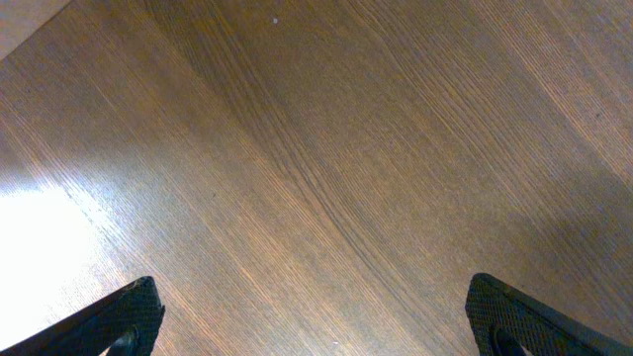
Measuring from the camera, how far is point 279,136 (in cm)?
34.8

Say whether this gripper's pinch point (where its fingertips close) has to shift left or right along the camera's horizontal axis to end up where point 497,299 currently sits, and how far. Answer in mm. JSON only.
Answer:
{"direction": "right", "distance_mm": 47}

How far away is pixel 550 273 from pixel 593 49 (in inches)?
9.58

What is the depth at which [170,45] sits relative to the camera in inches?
13.86

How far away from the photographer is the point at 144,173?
0.35 m

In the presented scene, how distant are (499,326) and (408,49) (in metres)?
0.32

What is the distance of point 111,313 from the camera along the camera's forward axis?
0.238 feet

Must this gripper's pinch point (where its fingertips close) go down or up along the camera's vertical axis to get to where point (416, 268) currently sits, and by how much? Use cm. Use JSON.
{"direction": "down", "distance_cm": 6.3}

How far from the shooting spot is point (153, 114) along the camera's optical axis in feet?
1.16

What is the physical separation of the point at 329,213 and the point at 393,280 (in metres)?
0.10

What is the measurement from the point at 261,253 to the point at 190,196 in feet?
0.33

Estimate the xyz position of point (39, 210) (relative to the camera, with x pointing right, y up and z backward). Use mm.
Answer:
(-312, -35, -356)

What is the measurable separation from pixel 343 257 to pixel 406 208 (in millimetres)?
85

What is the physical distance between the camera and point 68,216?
13.96 inches

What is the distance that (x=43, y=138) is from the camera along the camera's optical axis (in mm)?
356

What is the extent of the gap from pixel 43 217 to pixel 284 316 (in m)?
0.29

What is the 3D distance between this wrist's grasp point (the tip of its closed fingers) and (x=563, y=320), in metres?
0.06

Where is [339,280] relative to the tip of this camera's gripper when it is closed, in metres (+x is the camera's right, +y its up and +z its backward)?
(0.024, -0.076, -0.251)

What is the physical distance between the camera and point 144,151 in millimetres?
352

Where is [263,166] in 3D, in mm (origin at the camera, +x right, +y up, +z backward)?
(-59, 13, -349)

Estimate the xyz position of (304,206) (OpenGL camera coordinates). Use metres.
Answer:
(-0.015, -0.029, -0.347)

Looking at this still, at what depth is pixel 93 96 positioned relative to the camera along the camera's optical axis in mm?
354
